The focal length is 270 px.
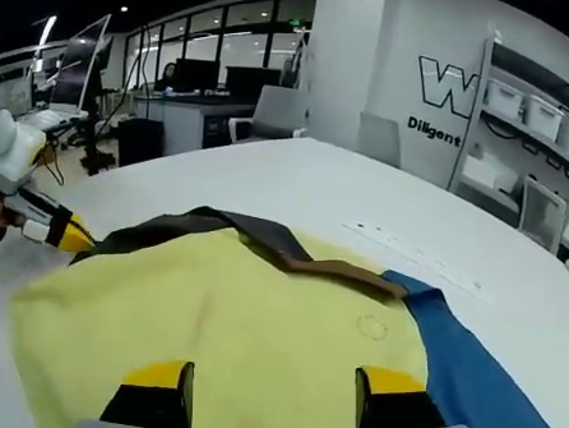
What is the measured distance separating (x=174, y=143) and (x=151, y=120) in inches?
14.58

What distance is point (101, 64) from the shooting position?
1.81m

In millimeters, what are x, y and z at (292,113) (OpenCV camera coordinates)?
(79, -875, 2227)

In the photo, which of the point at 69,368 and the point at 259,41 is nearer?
the point at 69,368

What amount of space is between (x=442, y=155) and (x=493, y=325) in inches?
91.30

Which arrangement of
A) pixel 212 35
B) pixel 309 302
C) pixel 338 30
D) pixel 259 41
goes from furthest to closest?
pixel 212 35, pixel 259 41, pixel 338 30, pixel 309 302

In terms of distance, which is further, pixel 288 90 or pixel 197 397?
pixel 288 90

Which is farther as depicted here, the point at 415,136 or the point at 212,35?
the point at 212,35

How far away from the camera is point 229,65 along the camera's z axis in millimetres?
3709

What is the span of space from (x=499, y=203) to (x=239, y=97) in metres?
2.66

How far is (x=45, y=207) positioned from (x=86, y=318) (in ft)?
0.47

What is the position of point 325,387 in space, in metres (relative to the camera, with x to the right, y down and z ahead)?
(0.034, 0.131, 0.174)

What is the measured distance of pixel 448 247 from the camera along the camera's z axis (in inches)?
17.38

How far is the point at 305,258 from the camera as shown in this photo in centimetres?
30.7

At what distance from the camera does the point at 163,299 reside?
0.737ft

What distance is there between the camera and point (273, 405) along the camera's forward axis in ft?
0.51

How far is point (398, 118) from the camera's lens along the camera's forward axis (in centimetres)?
228.7

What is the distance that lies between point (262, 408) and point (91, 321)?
0.17m

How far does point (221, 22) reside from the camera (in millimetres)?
3551

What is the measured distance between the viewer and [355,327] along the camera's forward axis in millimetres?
237

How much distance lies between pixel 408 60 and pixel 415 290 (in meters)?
2.57

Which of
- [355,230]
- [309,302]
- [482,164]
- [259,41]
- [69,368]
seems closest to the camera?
[69,368]

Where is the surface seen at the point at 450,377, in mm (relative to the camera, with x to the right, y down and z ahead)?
(165, 150, 188)
